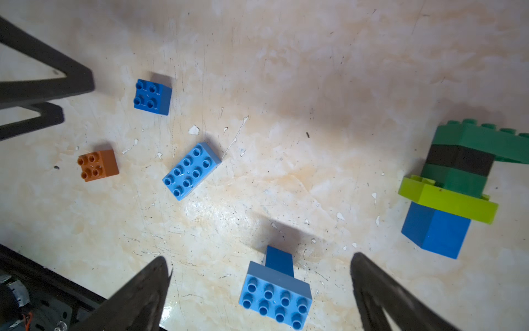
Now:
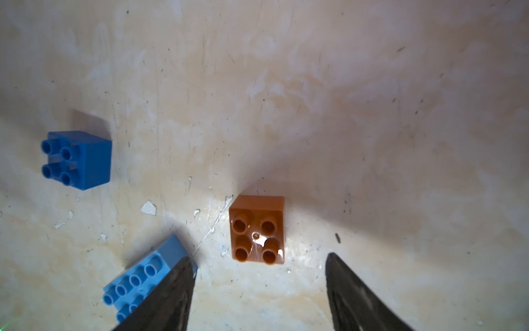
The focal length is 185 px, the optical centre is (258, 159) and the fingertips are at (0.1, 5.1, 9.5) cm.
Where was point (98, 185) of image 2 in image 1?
[163, 114]
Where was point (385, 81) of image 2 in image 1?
[325, 48]
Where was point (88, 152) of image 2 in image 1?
[163, 90]
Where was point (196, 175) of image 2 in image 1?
[226, 106]
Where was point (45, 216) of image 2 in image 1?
[115, 146]
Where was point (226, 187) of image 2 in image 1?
[244, 111]
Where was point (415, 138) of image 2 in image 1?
[341, 76]
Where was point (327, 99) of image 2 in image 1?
[298, 58]
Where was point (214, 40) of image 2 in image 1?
[238, 29]
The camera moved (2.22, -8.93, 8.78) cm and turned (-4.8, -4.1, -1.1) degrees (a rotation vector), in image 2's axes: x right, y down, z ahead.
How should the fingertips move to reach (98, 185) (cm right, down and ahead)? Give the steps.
Match in image 1: (163, 114)
Lens distortion: small, but non-square pixels can throw off triangulation
Estimated depth ~ 13.8 cm
Right of the camera = (x - centre x) * depth / focal length = (98 - 258) * 13.8 / 185 = -11.9 cm
Down from the camera = (y - centre y) * depth / focal length = (185 - 159) * 13.8 / 185 = 1.9 cm
From the fingertips = (right, down, depth) - fingertips = (-11.9, 1.9, 13.8) - (0.1, 5.1, 9.5) = (-12.0, -3.2, 4.3) cm
Between the fingers? no
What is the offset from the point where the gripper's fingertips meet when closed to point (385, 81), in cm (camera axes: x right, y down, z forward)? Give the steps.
Match in image 1: (325, 48)
Lens distortion: small, but non-square pixels can throw off triangulation
Estimated depth ~ 9.9 cm
Right of the camera ~ 6.8 cm
Down from the camera ~ -3.9 cm
From the fingertips = (right, down, depth) - fingertips = (6.8, -3.9, 9.9) - (0.1, 5.1, 9.5) = (6.7, -9.0, 0.4) cm
Between the fingers? no
